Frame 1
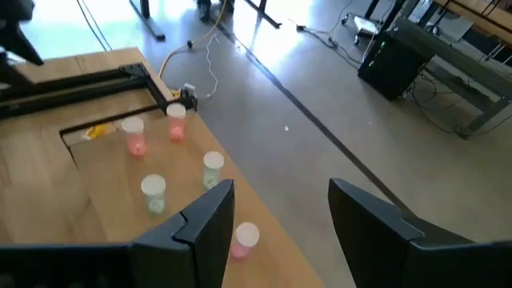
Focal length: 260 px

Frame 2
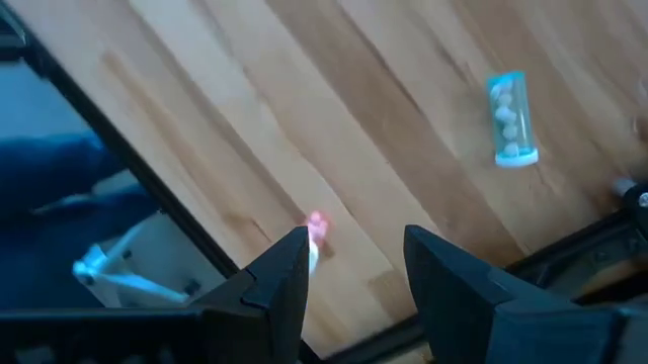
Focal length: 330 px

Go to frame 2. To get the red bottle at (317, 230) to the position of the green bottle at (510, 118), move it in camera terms 13.8 cm right, 8.8 cm up and 7.0 cm back.
